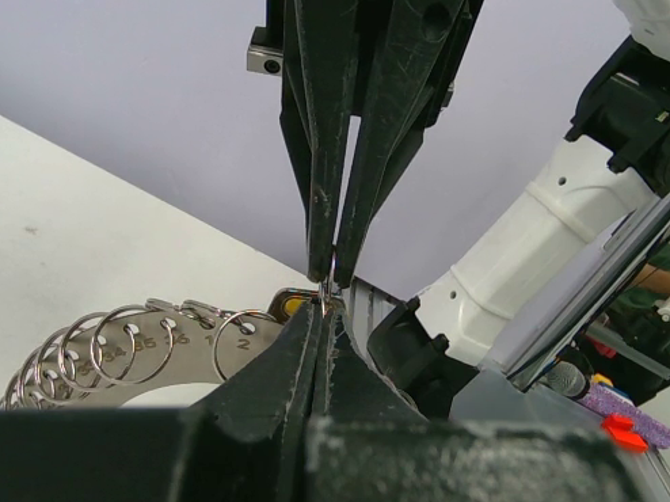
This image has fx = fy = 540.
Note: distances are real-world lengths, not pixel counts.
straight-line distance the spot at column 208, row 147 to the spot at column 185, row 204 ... 9 cm
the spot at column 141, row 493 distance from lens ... 3 cm
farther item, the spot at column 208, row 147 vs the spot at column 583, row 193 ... the spot at column 208, row 147
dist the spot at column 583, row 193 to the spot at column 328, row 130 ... 29 cm
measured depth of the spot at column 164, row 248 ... 61 cm
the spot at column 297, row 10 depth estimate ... 15 cm
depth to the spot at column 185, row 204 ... 76 cm
